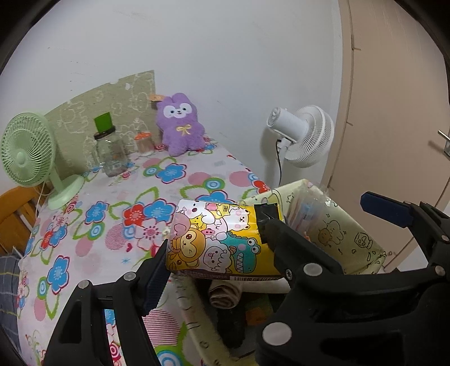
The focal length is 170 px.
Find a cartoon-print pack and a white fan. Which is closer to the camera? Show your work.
Cartoon-print pack: at (219, 239), depth ≈ 10.1 cm
White fan: at (305, 136), depth ≈ 62.2 cm
Comparison: 10.1 < 62.2
Closer: cartoon-print pack
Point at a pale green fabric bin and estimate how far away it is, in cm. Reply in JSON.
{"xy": [351, 233], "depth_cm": 15.9}
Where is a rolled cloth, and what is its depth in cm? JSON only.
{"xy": [225, 293], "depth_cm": 12.1}
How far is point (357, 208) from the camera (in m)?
0.950
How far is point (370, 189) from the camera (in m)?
0.812
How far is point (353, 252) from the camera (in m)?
0.159
